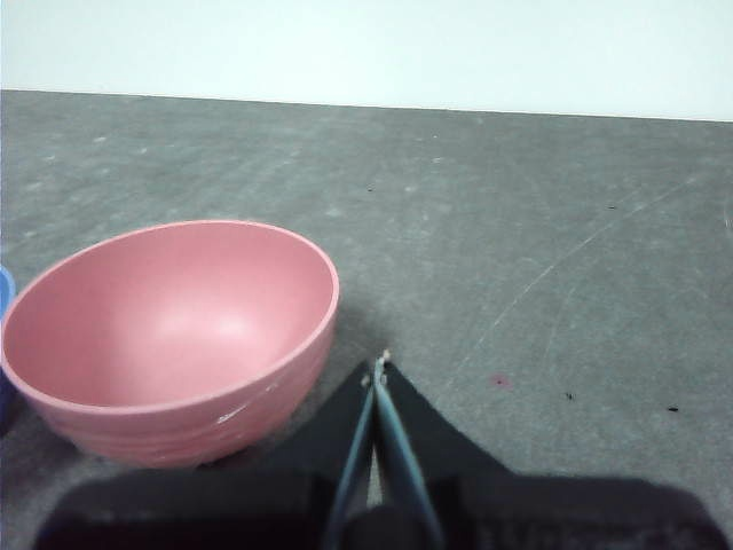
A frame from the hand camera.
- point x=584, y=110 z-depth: 70.5 centimeters
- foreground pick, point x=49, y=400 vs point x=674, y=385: Point x=49, y=400
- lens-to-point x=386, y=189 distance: 51.4 centimeters
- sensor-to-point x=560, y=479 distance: 5.8 centimeters
